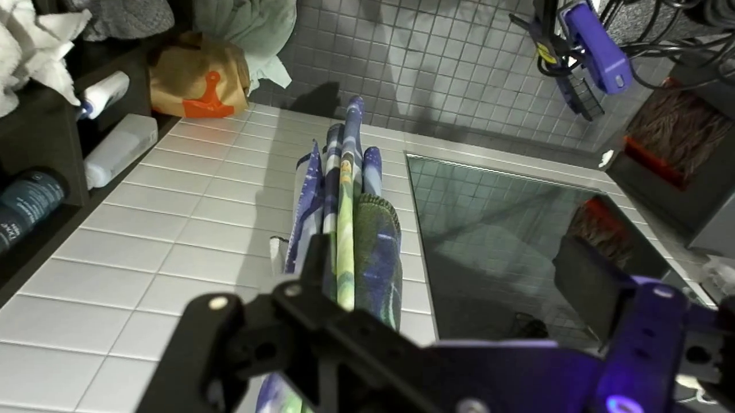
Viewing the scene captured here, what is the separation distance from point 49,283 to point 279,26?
2.722ft

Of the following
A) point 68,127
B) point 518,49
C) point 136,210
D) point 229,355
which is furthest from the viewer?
point 518,49

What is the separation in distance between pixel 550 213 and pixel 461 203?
13.02 inches

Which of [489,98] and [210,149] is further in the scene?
[489,98]

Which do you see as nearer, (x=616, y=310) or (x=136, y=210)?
(x=616, y=310)

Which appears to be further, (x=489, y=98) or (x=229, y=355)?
(x=489, y=98)

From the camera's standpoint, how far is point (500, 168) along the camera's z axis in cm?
132.5

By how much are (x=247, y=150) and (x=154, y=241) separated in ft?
1.30

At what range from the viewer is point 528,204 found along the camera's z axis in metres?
1.55

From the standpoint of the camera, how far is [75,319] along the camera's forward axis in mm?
562

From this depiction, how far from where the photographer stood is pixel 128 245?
2.282ft

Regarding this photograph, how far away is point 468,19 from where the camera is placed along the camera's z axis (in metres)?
1.17

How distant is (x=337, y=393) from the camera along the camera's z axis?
0.328ft

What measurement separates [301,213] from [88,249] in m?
0.34

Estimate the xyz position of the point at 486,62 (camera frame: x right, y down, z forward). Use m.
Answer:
(0.348, -0.427, 1.245)

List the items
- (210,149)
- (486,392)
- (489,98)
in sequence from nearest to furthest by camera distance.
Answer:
(486,392) → (210,149) → (489,98)

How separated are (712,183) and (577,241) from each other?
1218 millimetres

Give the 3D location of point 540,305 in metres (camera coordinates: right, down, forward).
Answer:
(0.772, 0.442, 1.886)

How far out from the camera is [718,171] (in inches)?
41.57

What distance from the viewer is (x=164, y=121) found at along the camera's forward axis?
102.7 cm

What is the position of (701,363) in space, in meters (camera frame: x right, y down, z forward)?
(0.090, 0.042, 0.114)

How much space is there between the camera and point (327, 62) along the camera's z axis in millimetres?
1244

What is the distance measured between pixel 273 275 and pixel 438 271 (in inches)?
45.56
